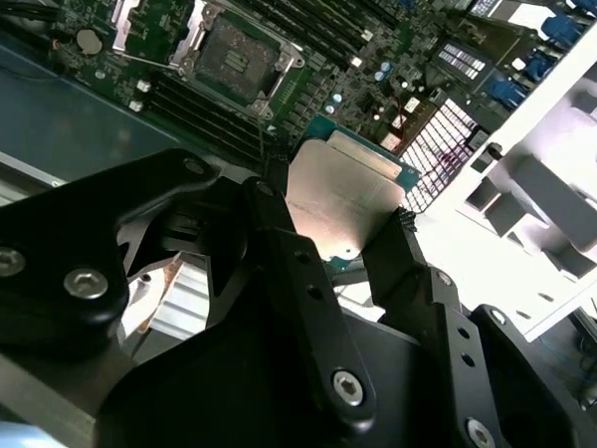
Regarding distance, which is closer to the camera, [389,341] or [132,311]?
[389,341]

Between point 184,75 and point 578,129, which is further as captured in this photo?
point 578,129

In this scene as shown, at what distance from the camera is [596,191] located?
424 millimetres

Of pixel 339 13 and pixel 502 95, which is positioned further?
pixel 339 13

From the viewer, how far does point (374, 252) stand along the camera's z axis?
147 mm

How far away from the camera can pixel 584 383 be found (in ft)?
6.64

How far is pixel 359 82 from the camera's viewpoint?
0.35 metres

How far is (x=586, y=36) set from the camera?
7.62 inches

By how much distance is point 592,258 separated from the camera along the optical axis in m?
0.30

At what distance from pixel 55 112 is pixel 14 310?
0.31 meters

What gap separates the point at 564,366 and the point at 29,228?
2.45 metres

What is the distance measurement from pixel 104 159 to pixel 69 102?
7.9cm

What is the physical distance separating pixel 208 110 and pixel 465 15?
23.5cm

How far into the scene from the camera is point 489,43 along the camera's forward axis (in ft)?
0.86

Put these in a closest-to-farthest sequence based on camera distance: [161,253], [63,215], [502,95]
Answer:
[63,215], [161,253], [502,95]

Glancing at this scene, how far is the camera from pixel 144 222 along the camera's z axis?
0.294ft

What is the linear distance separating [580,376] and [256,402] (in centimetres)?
253.8

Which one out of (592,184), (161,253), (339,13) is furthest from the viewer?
(592,184)

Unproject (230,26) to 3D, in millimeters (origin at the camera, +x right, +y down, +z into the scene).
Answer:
(-57, -164, 326)

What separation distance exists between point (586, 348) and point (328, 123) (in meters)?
2.31

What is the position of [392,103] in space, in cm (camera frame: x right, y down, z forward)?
(8.5, -11.0, 35.6)

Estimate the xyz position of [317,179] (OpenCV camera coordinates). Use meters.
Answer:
(0.007, -0.015, 0.137)

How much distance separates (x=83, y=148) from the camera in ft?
0.95
